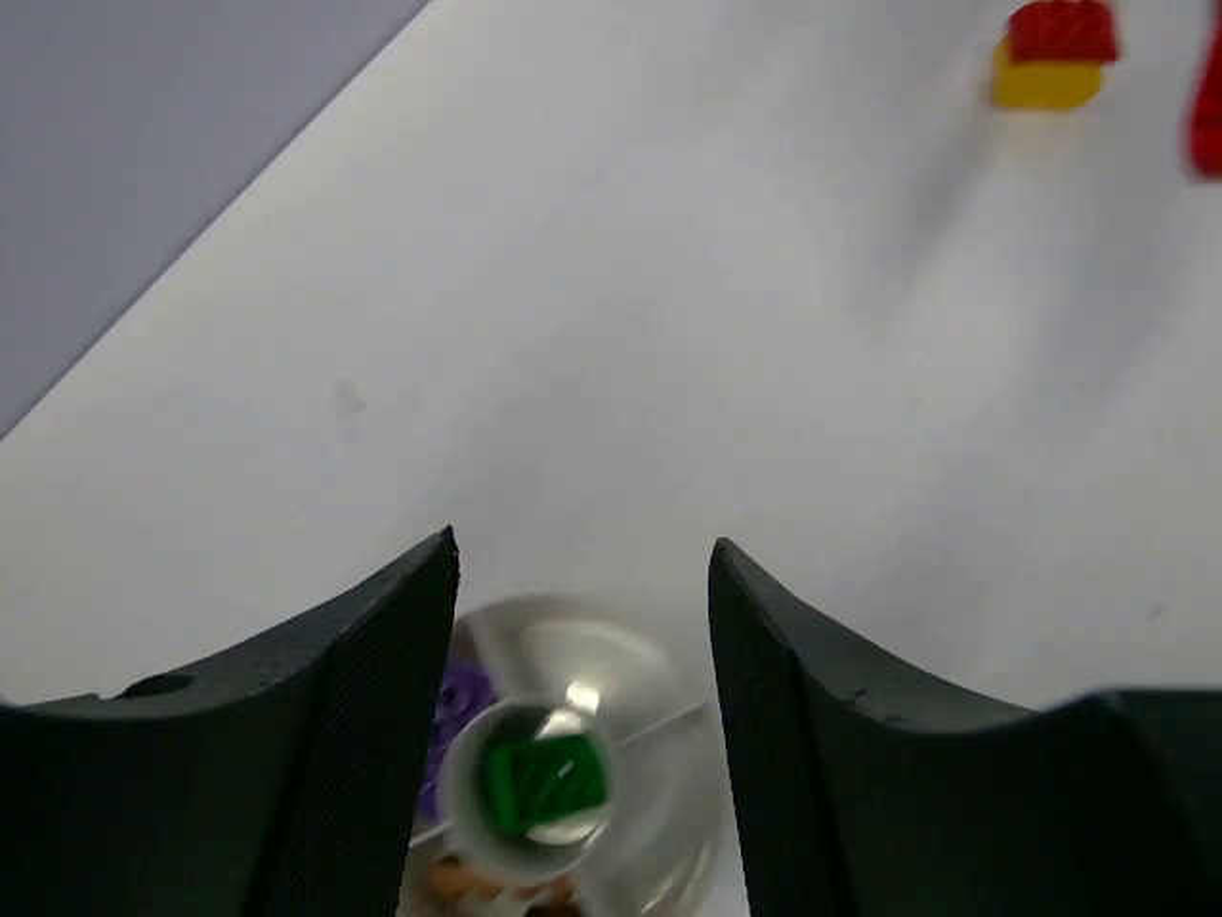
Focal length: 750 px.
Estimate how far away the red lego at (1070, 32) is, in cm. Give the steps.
Physical size ≈ 5.9 cm
Endpoints: (1009, 32), (1114, 32)
Size in pixels = 1114 - 1009 = 105 px
Distance = focal length × physical size / size in pixels = 750 × 5.9 / 105 = 42.1 cm
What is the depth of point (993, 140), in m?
0.483
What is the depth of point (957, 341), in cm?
43.8
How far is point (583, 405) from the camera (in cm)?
44.2
